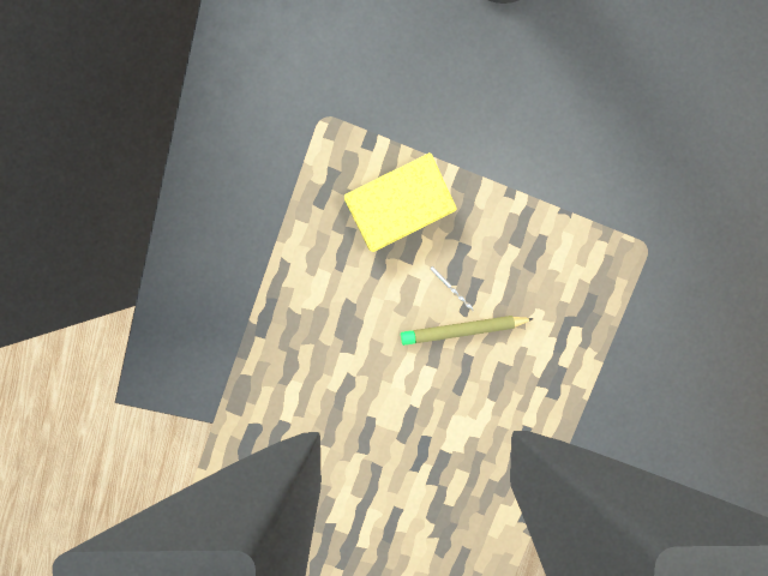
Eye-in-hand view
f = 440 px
Q: The sponge seen at (400, 202): still ahead of the fingertips after they advance 10 cm in the direction they face? Reply YES or NO.
A: YES
Q: Can you see if the drill bit seen at (449, 286) is left of the fingertips? Reply YES or NO.
A: NO
Q: If I'm looking through this camera, how far away is the drill bit seen at (449, 286), in cm?
A: 44.9
Q: Where does the marker seen at (462, 329) sit laterally compared with the fingertips, in cm? Use signs: + is right.
A: 7.4
Q: What three-part shift, in the hand's frame, reaches pixel (240, 245), in cm? Positive means right and down and forward.
A: (-14.8, -4.8, 32.3)
Q: Sideways, where's pixel (474, 359) compared to the fingertips, in cm? Use signs: + is right.
A: 9.1
Q: how far ahead along the gripper direction is the marker seen at (462, 329)
Report lengths in cm.
A: 32.1
